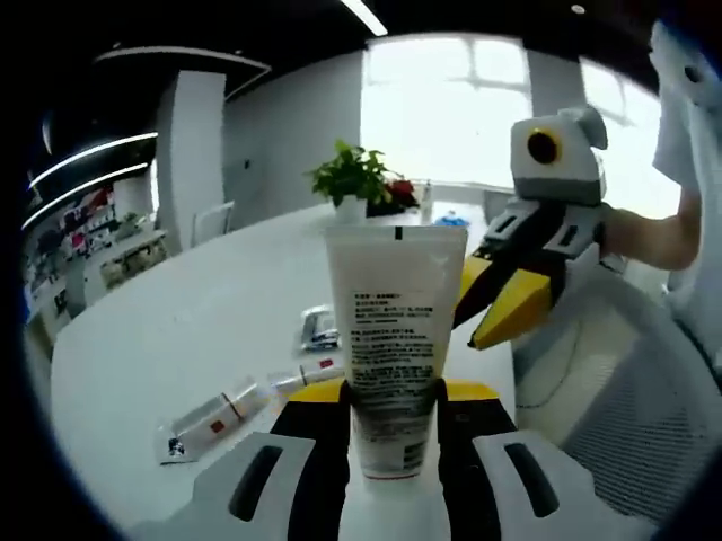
1. From the camera, how far is the spot at <504, 153>?
About 1816 millimeters.
2. From the camera, how far is the spot at <207, 236>?
About 940 millimeters.
3. From the camera, how far is the spot at <280, 410>?
About 211 millimeters.
4. From the camera, how far is the spot at <423, 301>?
About 83 millimeters.
5. From the camera, how far is the spot at <403, 355>?
About 89 millimeters.
6. From the camera, how far is the spot at <284, 132>?
About 2171 millimeters.
